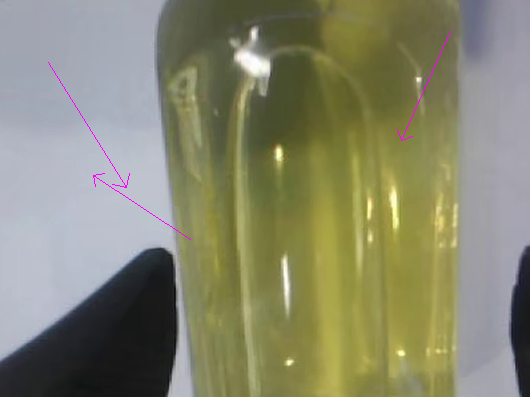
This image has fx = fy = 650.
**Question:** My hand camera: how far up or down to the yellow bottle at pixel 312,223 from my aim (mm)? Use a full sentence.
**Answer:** The TCP, moving up or down in the tool frame to center on the yellow bottle at pixel 312,223, needs to go 9 mm up.

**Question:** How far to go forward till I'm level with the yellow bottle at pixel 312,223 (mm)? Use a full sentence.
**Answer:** Ignoring sideways offset, the yellow bottle at pixel 312,223 is ahead of the fingertips along the approach axis by 10 mm.

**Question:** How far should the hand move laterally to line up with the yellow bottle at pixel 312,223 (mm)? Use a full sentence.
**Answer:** The TCP must translate sideways to align with the yellow bottle at pixel 312,223, by 6 mm to the left.

